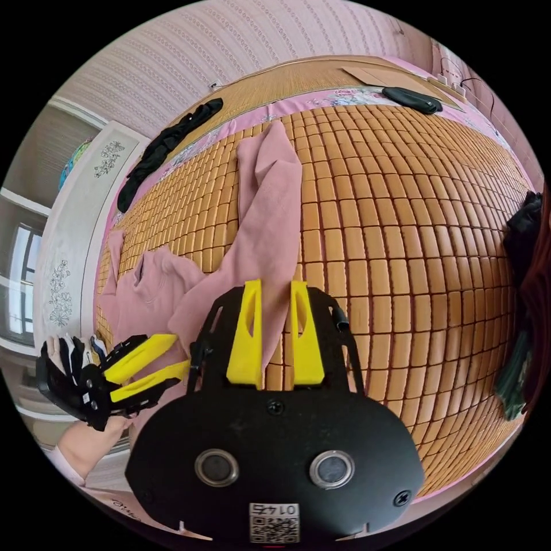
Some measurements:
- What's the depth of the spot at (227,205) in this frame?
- 24.4 centimetres
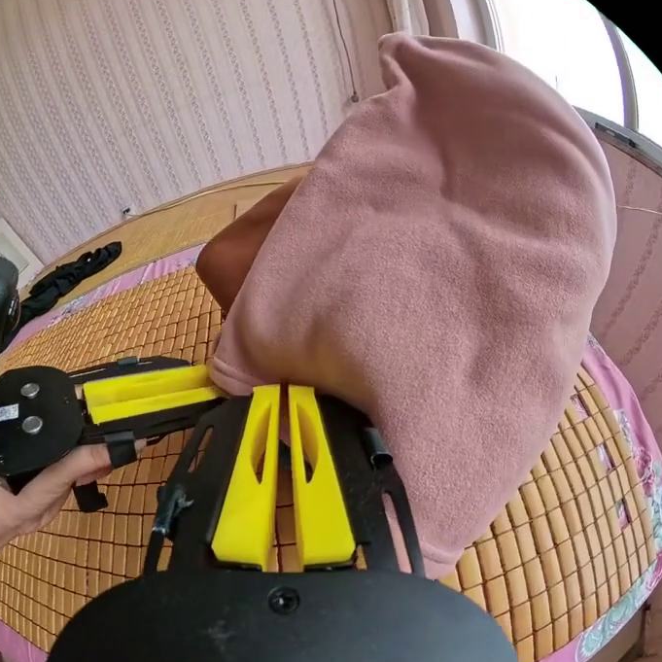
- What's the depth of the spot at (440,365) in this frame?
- 10.9 centimetres
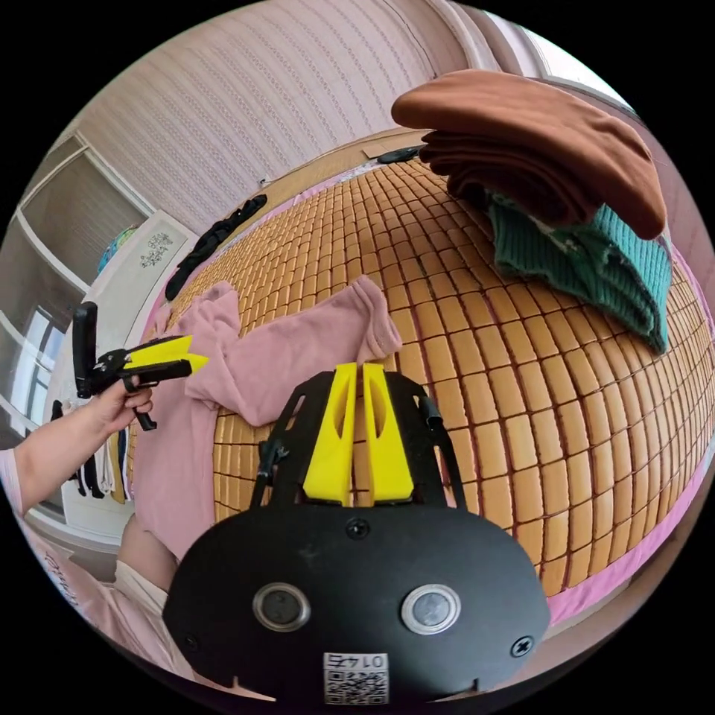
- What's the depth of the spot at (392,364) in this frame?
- 20.4 centimetres
